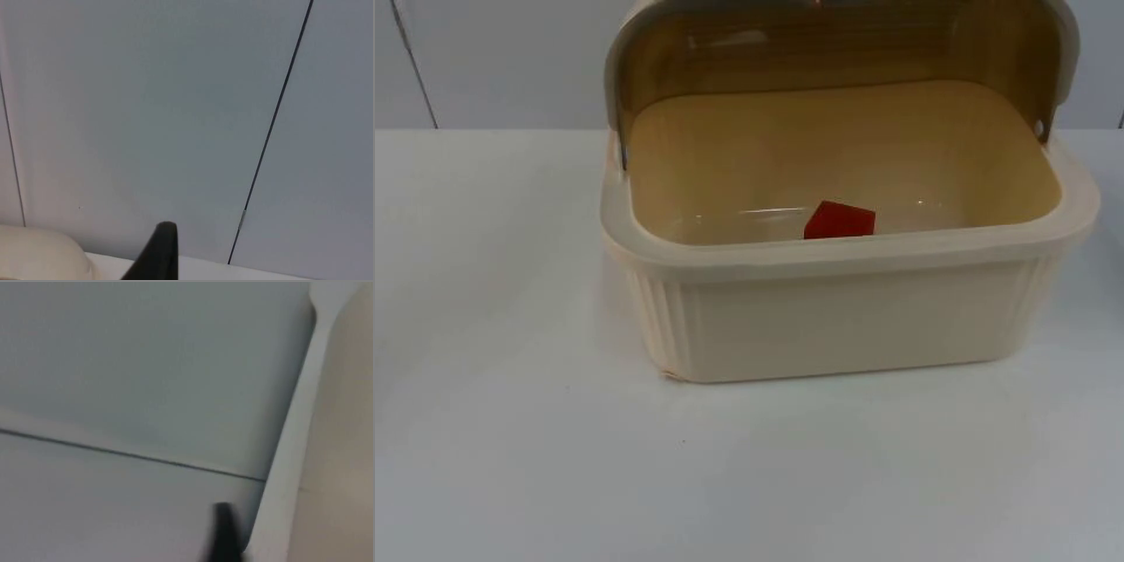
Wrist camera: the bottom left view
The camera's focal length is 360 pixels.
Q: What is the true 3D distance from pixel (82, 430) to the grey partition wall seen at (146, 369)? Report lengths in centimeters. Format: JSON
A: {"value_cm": 9.1}
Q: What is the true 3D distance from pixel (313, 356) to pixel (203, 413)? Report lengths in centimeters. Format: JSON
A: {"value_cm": 18.7}
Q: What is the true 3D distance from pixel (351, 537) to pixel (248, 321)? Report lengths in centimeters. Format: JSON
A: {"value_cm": 29.1}
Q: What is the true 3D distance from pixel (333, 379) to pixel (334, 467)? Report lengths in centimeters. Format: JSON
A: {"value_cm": 11.9}
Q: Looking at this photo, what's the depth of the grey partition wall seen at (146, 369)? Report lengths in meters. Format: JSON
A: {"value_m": 0.365}
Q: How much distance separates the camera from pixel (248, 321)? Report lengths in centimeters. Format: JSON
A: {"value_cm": 47.2}
